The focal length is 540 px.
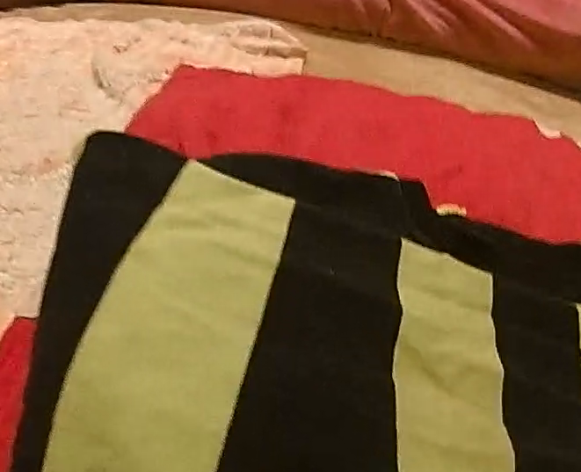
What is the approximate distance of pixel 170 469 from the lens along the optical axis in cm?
10.7

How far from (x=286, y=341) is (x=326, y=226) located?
0.208 ft

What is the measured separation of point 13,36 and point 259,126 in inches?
17.27

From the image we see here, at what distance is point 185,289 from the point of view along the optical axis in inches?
5.78

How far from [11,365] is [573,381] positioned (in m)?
0.21

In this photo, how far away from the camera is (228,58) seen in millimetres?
505

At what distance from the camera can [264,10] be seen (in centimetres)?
67.3

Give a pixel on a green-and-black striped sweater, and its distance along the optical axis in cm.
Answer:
(300, 395), 13.1 cm

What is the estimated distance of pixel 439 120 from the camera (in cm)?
38.2

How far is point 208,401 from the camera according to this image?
0.12m

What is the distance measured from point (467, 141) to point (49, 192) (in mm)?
268

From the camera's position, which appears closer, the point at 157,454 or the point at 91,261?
the point at 157,454

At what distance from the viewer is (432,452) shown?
13.2cm

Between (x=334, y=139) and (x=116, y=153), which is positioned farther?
(x=334, y=139)

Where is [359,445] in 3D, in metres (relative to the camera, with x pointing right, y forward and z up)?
(0.017, 0.125, -0.051)

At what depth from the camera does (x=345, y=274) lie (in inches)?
6.98

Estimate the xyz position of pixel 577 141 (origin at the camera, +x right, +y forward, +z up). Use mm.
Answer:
(246, 423, 93)

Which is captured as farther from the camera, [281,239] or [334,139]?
[334,139]
